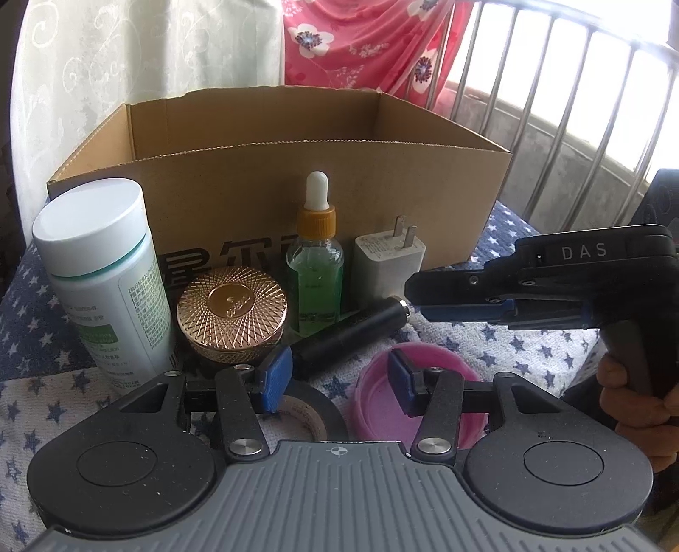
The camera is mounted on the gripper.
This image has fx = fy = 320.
(1) Please estimate how far the pink lid at (377, 399) lies from the white bottle at (101, 271).
Solution: Around 14.0 centimetres
(2) I need to know if the white bottle at (101, 271) is closer than 20 centimetres to the camera.
Solution: Yep
(3) depth from camera for the red flowered cloth at (361, 38)
Solution: Around 103.3 centimetres
(4) Does the camera see the white charger plug at (388, 265) at a greater distance than the open cardboard box at (296, 191)?
Solution: Yep
